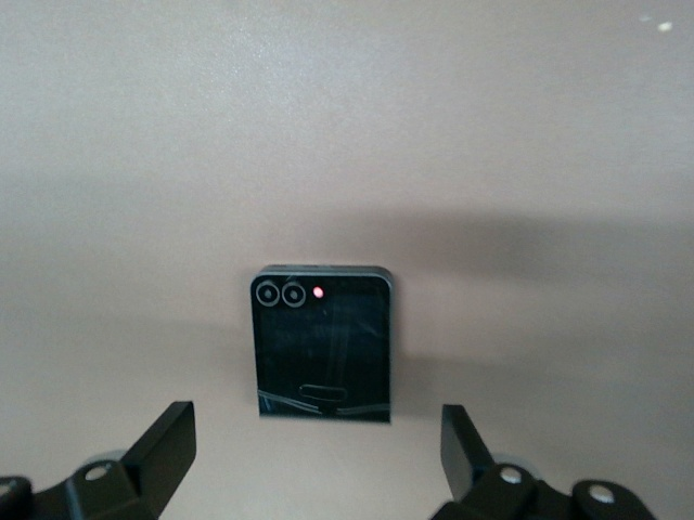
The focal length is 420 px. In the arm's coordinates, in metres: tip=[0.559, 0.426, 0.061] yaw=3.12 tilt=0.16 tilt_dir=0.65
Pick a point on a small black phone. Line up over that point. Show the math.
Small black phone: at (321, 342)
Going straight down, the gripper lands at: (340, 356)
Error right in the picture ≈ -0.009 m
Error up in the picture ≈ 0.007 m
Picture right, in the arm's axes = (cos(yaw), sin(yaw)) = (cos(3.12), sin(3.12)) = (-1.000, 0.022)
Picture up, in the arm's axes = (-sin(yaw), cos(yaw)) = (-0.022, -1.000)
Move = error right × picture right + error up × picture up = -0.009 × (-1.000, 0.022) + 0.007 × (-0.022, -1.000) = (0.009, -0.007) m
New position = tip + move = (0.559, 0.426) + (0.009, -0.007) = (0.568, 0.419) m
Length of the move = √(0.009² + (-0.007)²) = 0.011 m
Lined up before the move (within 0.02 m)? 0.011 < 0.02, so yes
